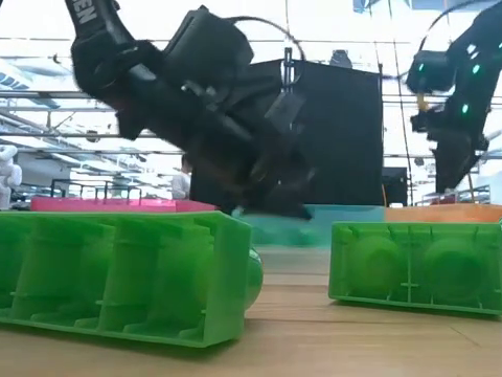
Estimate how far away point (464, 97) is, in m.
0.516
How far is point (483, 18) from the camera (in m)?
0.496
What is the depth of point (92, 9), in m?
0.348
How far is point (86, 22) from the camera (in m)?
0.346
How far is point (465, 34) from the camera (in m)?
0.504
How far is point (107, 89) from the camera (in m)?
0.328
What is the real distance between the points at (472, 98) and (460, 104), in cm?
1.7
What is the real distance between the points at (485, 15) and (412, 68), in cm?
12.0
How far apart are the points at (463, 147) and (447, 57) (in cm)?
17.1
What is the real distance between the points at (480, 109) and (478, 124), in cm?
2.2
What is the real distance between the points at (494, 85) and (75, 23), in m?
0.543
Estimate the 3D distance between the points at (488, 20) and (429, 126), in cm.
16.5
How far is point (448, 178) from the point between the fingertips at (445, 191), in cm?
5.5
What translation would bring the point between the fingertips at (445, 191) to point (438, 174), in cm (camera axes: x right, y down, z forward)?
-2.8, -2.6, -4.2
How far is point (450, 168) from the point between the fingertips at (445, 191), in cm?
6.6
